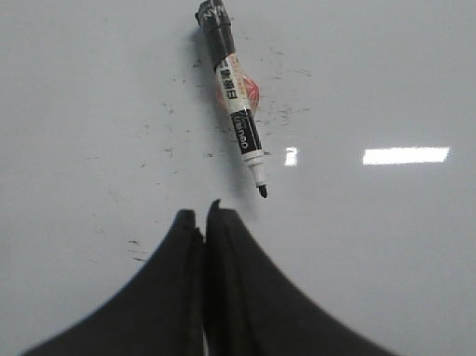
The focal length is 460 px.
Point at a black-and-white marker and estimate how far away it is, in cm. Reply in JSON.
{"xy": [235, 95], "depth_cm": 29.3}
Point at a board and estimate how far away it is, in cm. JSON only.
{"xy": [21, 75], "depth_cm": 34.6}
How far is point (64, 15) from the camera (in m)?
0.347
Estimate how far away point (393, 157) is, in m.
0.316
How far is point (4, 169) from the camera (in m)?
0.341
